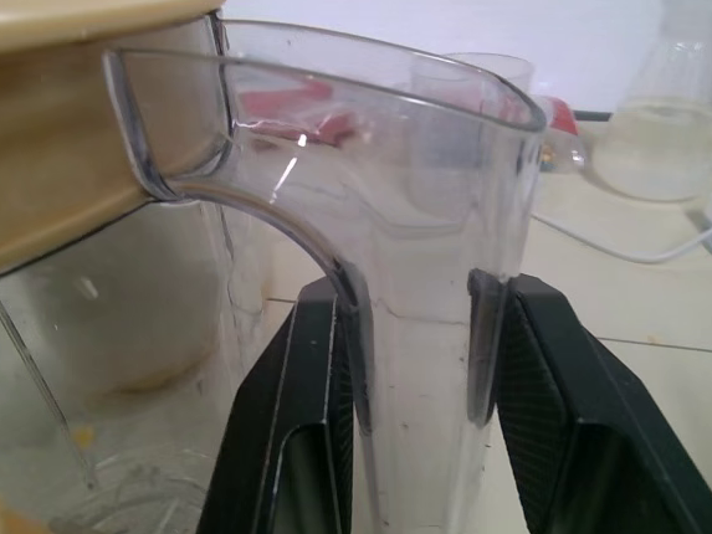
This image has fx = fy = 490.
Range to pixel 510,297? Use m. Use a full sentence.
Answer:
From the viewpoint of this photo, pixel 510,297 is 0.08 m away.
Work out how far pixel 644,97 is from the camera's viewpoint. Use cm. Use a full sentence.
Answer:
From the lens, pixel 644,97 is about 37 cm away.
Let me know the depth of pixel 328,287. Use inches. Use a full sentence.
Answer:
The camera is separated from pixel 328,287 by 3 in.
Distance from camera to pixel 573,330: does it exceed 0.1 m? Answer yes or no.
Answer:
no
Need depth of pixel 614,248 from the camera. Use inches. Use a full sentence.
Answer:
Measured from the camera, pixel 614,248 is 13 in away.
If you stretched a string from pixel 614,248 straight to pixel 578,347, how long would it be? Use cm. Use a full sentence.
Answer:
Pixel 578,347 lies at a distance from pixel 614,248 of about 30 cm.
